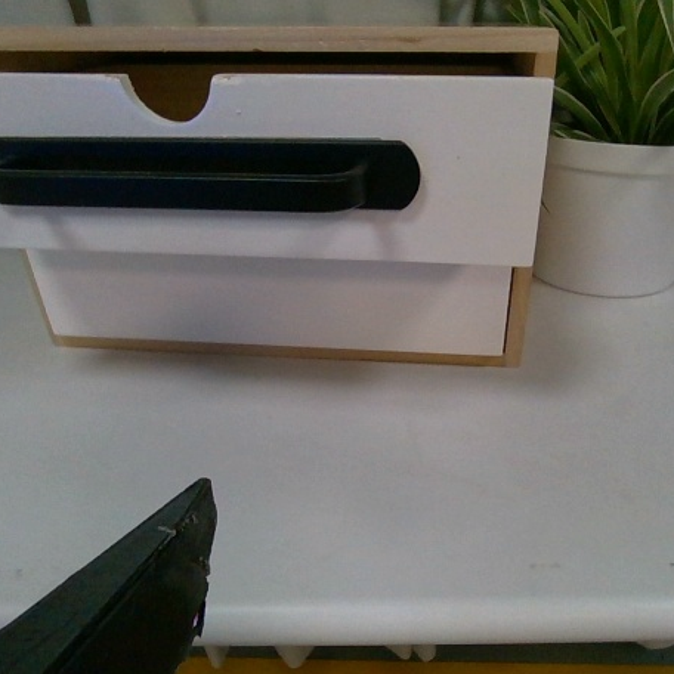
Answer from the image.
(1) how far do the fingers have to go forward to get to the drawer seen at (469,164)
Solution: 0.184 meters
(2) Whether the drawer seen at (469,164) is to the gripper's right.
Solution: Yes
